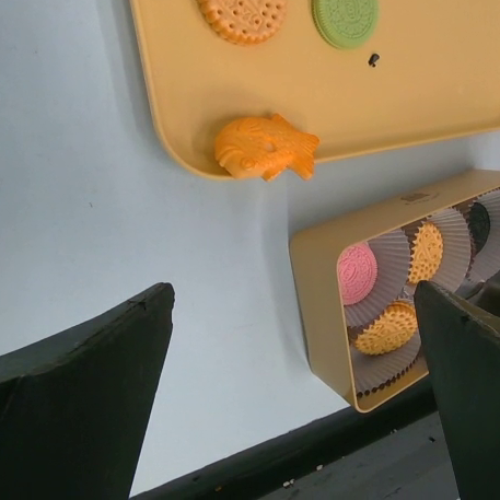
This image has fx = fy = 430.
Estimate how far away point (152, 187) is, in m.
0.22
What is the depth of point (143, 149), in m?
0.22
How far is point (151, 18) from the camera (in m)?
0.20
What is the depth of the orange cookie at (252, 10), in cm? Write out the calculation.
Physical size ≈ 4.6 cm
Opposite edges: (201, 10), (286, 10)
Size in pixels = 286 − 201 = 85 px
Depth = focal length × physical size ÷ size in pixels = 430 × 4.6 ÷ 85 = 23.3 cm
